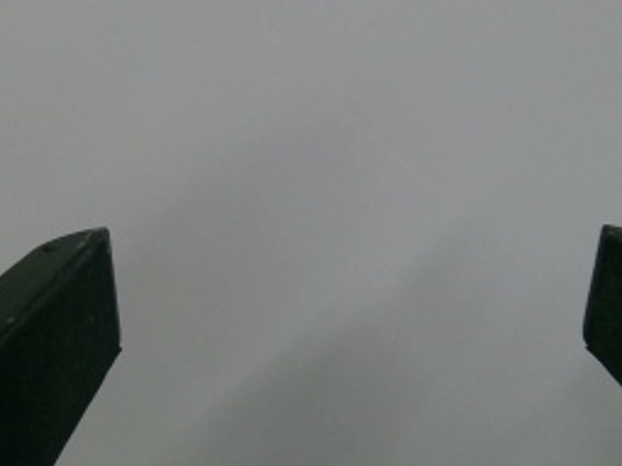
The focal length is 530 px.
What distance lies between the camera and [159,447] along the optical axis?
13.5 centimetres

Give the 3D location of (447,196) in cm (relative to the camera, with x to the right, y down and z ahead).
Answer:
(4.2, -1.1, 16.5)

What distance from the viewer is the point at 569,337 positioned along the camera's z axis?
0.451 ft

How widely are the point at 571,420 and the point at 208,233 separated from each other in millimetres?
112

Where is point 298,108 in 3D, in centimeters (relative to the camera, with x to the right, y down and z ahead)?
(-0.5, -4.5, 19.2)

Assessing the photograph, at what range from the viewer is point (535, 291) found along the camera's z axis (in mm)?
145

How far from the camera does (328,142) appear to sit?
18.2 cm

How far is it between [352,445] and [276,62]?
5.65 inches

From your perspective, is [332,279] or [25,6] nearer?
[332,279]

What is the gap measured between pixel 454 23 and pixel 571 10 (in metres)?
0.04

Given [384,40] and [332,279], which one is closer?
[332,279]

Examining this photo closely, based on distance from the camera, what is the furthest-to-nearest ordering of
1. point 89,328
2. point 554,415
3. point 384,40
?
1. point 384,40
2. point 554,415
3. point 89,328

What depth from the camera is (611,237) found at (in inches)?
3.56

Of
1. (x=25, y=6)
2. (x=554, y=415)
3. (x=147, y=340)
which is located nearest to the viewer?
(x=554, y=415)

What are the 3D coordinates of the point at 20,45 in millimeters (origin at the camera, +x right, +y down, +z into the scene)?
(-133, -86, 235)

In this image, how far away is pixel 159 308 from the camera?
157 mm

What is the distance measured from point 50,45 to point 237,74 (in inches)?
3.76

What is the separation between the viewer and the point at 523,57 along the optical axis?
0.19 metres

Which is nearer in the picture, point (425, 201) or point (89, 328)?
point (89, 328)

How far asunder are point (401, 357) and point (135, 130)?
12.8 cm

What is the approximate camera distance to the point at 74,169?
0.626ft

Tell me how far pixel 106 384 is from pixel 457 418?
0.09 metres

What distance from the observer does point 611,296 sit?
92 millimetres
